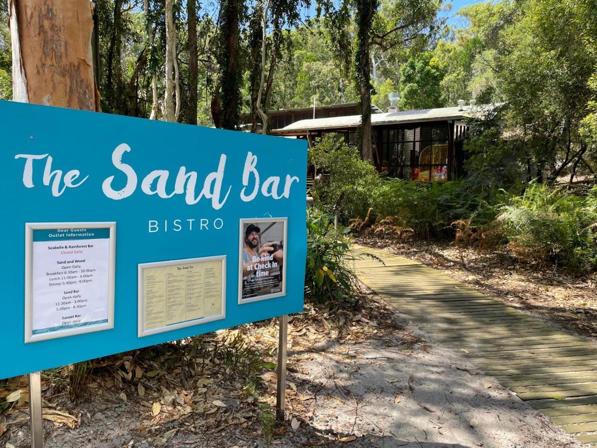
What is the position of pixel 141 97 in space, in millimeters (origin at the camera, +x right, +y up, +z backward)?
(-6460, 5191, -17953)

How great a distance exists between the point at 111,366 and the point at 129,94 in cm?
1573

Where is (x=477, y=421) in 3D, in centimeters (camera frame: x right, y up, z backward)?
(125, -138, -304)

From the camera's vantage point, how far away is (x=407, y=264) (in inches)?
321

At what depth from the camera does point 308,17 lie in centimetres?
1564

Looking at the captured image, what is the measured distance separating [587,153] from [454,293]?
26.8ft

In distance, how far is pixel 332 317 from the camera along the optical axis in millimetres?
4898

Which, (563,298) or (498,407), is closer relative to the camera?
(498,407)

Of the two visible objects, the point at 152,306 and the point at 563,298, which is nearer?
the point at 152,306

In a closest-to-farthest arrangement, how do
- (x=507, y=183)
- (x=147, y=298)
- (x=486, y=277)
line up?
(x=147, y=298) < (x=486, y=277) < (x=507, y=183)

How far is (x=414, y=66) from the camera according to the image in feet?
126

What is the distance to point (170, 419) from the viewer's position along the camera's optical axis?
2.77m

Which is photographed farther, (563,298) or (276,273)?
(563,298)

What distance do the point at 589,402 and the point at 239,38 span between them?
14.2 metres

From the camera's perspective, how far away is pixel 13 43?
9.25 feet

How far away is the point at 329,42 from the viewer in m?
19.6

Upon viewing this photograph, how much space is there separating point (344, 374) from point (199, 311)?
1835 millimetres

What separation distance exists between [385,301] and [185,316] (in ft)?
13.2

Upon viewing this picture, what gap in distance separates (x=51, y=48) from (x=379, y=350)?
3.61m

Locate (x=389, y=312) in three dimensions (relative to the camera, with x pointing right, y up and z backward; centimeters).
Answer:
(112, -109, -539)

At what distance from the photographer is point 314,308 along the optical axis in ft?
16.6

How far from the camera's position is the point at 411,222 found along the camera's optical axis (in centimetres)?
1016

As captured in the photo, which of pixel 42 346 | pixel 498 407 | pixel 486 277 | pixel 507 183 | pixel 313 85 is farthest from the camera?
pixel 313 85
